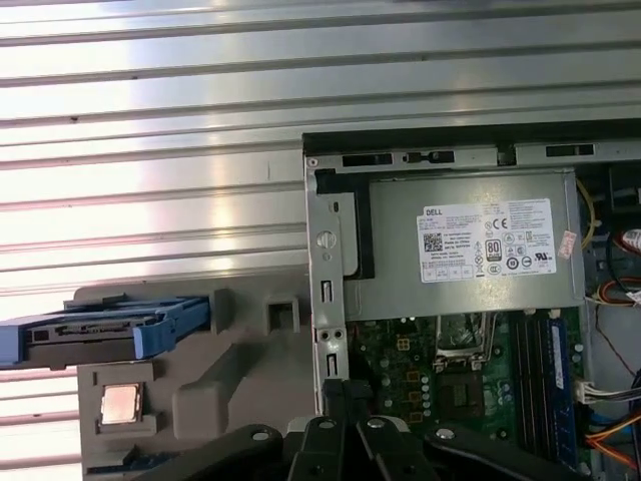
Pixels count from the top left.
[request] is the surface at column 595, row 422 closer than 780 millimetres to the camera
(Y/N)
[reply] Y
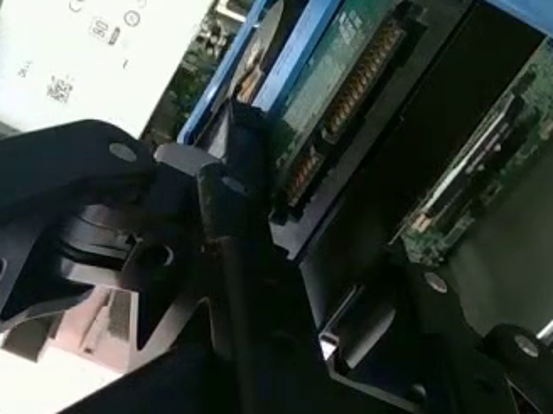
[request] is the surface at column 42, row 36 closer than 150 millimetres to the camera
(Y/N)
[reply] N
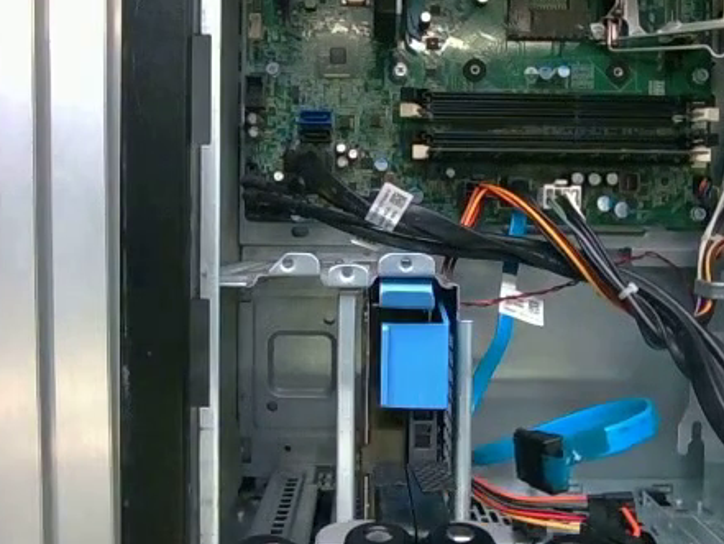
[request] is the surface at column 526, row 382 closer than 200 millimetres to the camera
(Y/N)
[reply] N
